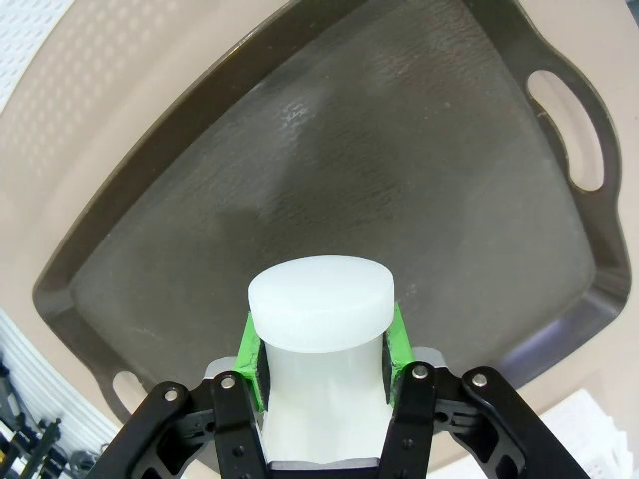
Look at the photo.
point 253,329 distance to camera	13.1 centimeters
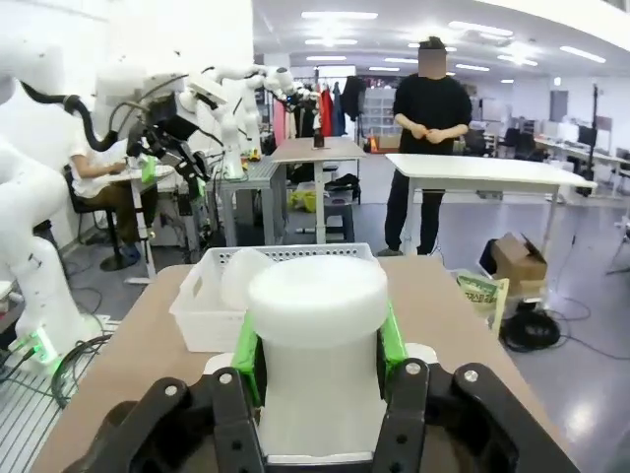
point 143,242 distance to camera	231.0 centimeters
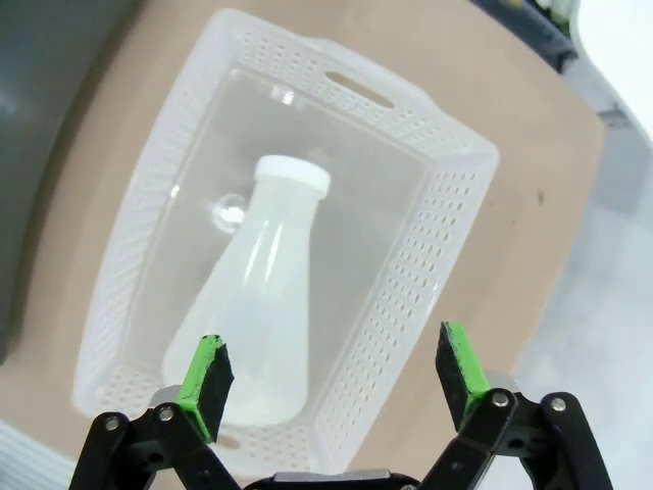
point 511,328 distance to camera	35.4 centimeters
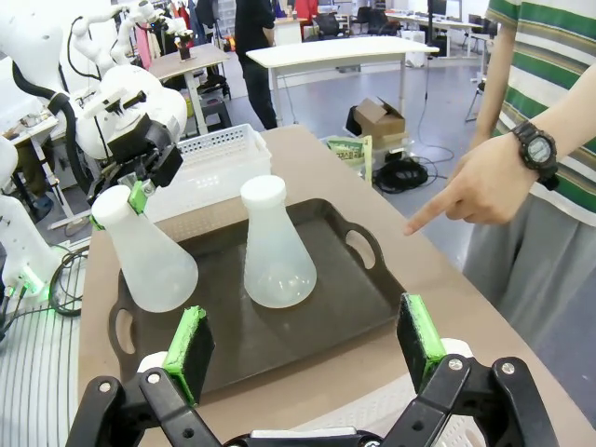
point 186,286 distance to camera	44.8 centimeters
